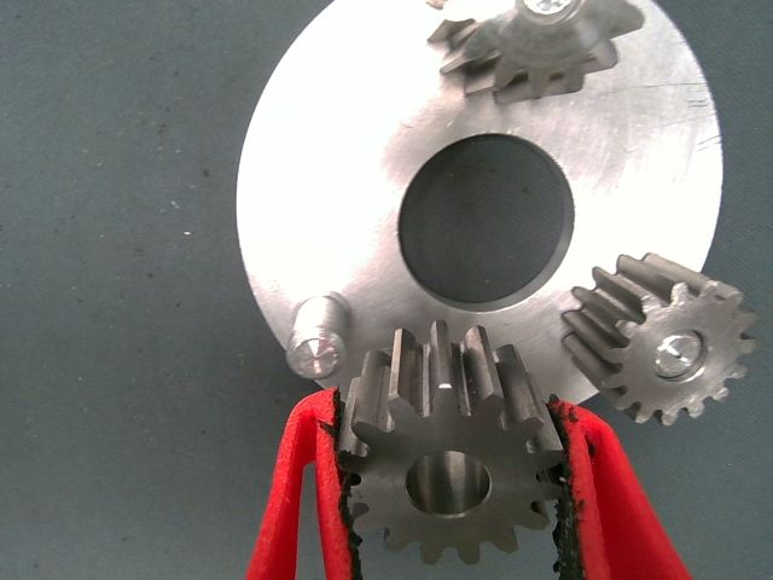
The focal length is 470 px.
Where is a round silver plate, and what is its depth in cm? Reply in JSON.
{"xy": [358, 108], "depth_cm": 12.4}
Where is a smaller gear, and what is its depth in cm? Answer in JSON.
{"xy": [658, 338], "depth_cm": 12.0}
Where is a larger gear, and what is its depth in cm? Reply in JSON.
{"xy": [449, 440], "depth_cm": 8.0}
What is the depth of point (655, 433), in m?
0.177
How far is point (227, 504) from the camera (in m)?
0.171
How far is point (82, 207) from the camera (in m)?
0.132
